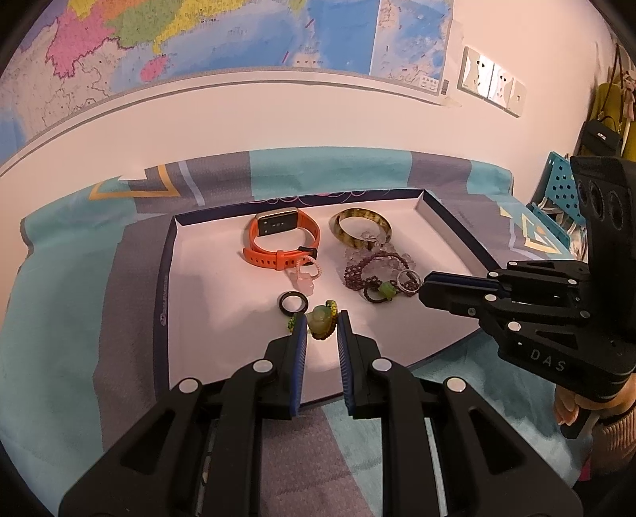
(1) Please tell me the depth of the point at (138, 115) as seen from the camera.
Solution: 196 mm
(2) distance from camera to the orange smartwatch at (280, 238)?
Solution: 234 mm
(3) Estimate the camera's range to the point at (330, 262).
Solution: 219 mm
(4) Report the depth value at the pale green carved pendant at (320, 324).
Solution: 120 mm
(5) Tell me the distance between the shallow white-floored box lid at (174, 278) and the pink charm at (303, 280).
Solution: 108 mm
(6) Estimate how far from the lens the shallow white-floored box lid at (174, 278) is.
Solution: 176 mm
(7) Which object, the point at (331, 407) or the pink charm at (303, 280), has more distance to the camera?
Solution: the pink charm at (303, 280)
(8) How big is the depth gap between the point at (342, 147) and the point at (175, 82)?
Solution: 133 mm
